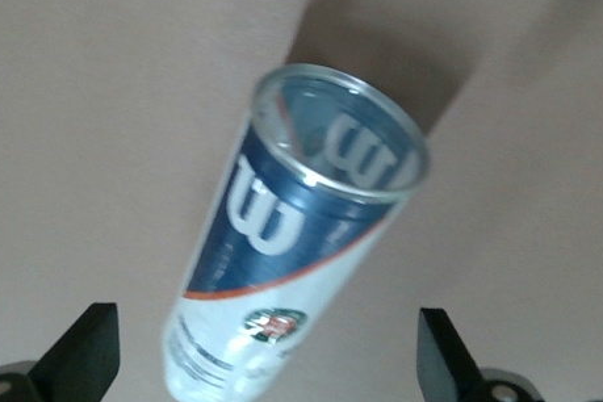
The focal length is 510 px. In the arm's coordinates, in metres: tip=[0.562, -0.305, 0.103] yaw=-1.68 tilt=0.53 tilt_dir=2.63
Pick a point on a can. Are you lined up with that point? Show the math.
Can: pixel (330, 159)
Where the gripper would land: (296, 253)
Gap right in the image: about 0.003 m
Gap up in the image: about 0.007 m
Image right, in the arm's axes = (cos(yaw), sin(yaw)) = (cos(-1.68), sin(-1.68)) = (-0.109, -0.994)
Image up, in the arm's axes = (-sin(yaw), cos(yaw)) = (0.994, -0.109)
Move = gap right * image right + gap up * image up = 0.003 * (-0.109, -0.994) + 0.007 * (0.994, -0.109) = (0.007, -0.004) m
Target = tip + move = (0.562, -0.305) + (0.007, -0.004) = (0.569, -0.309) m
Length of the move = sqrt(0.007^2 + (-0.004)^2) = 0.008 m
Lined up (within 0.02 m)? 0.008 < 0.02, so yes
